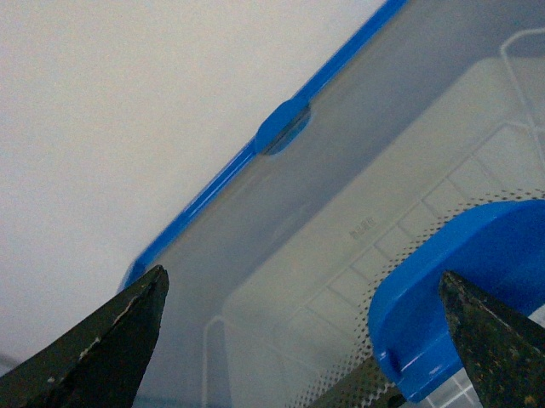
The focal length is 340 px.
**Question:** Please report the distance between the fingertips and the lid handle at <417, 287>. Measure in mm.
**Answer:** 34

